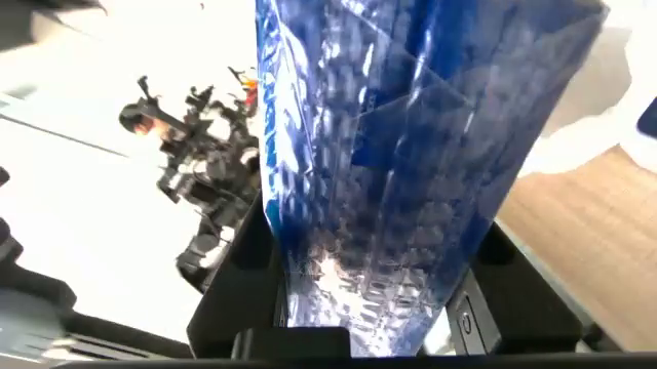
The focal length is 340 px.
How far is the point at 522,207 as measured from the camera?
0.429 m

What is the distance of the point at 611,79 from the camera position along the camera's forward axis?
15.01 inches

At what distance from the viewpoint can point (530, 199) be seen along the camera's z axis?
1.387 ft

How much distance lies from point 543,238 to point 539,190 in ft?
0.205

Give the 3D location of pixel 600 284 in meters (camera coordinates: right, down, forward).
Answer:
(0.269, 0.101, 0.328)

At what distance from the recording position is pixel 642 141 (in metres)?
0.289

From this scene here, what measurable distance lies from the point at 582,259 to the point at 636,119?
147 mm

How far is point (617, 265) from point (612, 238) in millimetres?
28

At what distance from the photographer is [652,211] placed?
313mm

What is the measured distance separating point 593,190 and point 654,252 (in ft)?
0.271

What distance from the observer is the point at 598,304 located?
1.058 ft

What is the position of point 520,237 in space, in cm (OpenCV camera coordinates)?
(24.2, 6.8, 41.6)

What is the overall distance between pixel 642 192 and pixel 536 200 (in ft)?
0.336

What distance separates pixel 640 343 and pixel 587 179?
166mm

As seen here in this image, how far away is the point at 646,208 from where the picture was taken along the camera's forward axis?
0.318 meters

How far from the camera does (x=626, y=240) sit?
0.321 meters

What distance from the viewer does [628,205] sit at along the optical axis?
13.03 inches

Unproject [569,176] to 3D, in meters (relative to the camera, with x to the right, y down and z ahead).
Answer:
(0.283, -0.007, 0.389)
